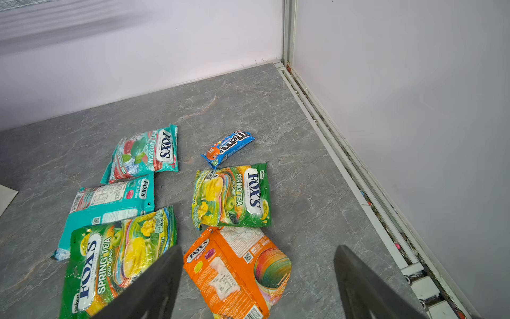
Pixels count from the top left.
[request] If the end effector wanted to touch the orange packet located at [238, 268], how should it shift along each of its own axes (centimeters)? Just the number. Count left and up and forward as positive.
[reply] [2.6, -16.7, 9.8]
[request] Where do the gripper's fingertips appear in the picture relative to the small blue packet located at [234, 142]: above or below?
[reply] below
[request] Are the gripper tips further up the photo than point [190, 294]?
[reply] yes
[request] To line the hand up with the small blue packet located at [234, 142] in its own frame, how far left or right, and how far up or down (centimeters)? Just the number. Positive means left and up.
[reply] [4.7, -7.0]
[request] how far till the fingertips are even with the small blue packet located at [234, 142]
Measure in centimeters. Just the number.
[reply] 30.3
